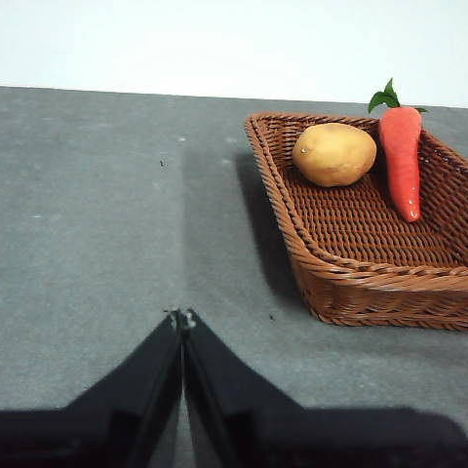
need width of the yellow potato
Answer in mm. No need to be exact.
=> 79mm
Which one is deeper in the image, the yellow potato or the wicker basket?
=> the yellow potato
